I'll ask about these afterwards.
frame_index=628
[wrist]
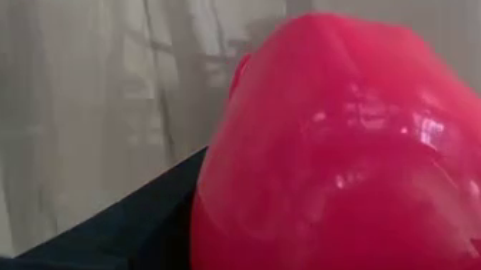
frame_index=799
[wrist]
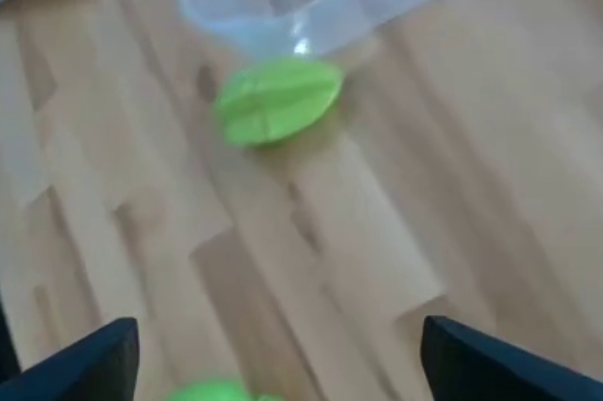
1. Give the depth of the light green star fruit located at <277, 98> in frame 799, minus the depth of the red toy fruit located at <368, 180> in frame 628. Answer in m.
0.222 metres.
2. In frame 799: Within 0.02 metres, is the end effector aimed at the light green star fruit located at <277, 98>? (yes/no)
No.
